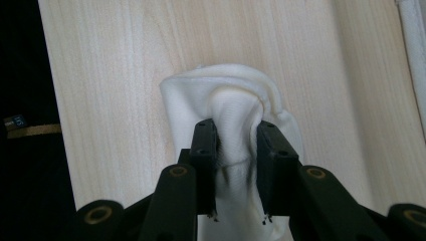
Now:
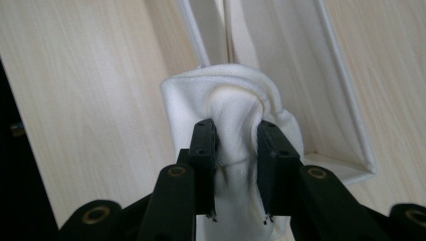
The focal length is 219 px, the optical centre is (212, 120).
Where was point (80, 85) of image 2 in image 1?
[174, 61]
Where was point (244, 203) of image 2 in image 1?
moved
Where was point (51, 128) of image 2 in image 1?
[110, 133]
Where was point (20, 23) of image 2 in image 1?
out of view
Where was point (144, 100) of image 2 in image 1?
[291, 106]
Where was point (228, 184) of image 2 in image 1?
moved
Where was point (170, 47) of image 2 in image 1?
[353, 12]
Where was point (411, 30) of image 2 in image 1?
out of view
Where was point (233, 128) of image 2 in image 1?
moved
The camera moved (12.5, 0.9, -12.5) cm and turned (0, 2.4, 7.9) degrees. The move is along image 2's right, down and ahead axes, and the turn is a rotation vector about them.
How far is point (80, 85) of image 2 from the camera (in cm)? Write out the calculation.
In image 1: (174, 61)
Lens distortion: small
With the camera's turn undone = (174, 61) rotated by (0, -2.4, -7.9) degrees = (157, 67)
Disparity in x = 157 − 80 = 77 px
Pixels from centre = 157 − 212 = -55 px
Depth = (focal length × move right − pixels from centre × move ahead) ÷ disparity = (219 × 12.5 − (-55) × (-12.5)) ÷ 77 = (2737.5 − 687.5) ÷ 77 = 2050 ÷ 77 = 26.6 cm
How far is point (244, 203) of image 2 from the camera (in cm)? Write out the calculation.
In image 1: it moved, so can't triangulate
Depth ≈ 9.4 cm
